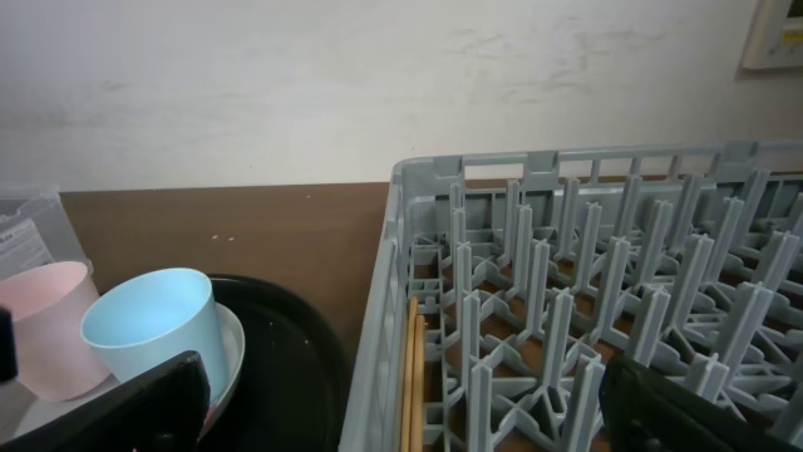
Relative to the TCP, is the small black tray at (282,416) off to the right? No
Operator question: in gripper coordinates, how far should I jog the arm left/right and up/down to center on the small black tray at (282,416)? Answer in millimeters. Left 81 millimeters and down 167 millimeters
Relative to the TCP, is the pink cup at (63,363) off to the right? No
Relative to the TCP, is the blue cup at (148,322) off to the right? No
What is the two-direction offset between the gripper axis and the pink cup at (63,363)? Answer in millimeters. Left 232 millimeters and down 131 millimeters
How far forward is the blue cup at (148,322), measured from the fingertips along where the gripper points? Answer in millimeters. About 156 millimeters
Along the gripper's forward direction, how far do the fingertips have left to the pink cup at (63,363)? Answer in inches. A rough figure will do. About 6 inches
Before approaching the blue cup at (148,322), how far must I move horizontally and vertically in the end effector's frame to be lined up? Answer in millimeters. Left 175 millimeters and down 108 millimeters
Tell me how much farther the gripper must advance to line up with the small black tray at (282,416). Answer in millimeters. About 129 millimeters
